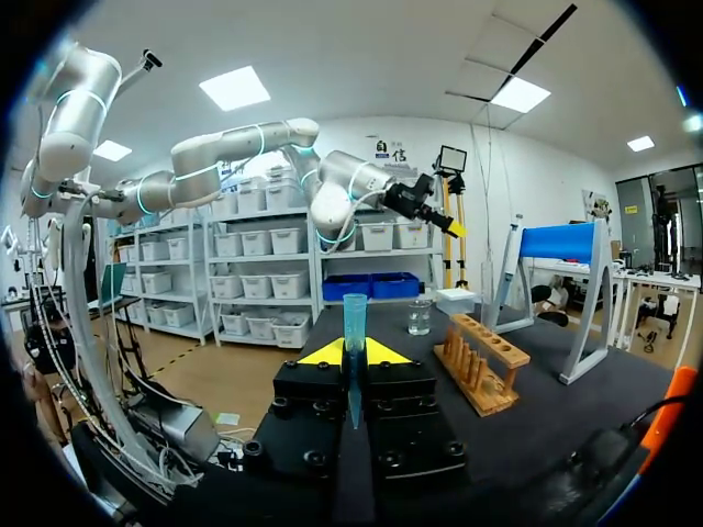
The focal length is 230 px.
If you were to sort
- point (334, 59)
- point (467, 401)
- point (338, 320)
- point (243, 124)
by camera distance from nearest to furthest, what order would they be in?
point (467, 401) → point (338, 320) → point (334, 59) → point (243, 124)

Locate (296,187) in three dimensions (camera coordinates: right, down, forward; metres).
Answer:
(-0.588, -0.677, 2.148)

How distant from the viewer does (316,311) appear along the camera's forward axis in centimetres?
204.7

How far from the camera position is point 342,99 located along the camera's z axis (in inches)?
84.97

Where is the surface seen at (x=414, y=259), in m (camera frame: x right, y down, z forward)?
(0.659, 0.037, 2.560)

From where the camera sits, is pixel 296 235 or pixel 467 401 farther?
pixel 296 235

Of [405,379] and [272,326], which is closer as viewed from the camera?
[405,379]

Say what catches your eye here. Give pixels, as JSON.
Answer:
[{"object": "beaker", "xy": [417, 316]}]

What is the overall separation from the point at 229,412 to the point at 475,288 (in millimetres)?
2782

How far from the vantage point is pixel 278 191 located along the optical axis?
202.6cm

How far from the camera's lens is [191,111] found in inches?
69.91

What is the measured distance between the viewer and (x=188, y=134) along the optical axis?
222.2 cm

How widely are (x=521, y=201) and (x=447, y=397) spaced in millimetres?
3262

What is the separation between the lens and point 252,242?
2100 mm

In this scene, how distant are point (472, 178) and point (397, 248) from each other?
1.488m

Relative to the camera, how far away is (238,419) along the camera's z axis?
1.006 meters

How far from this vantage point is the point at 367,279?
2.403 m

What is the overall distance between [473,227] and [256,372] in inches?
108.61
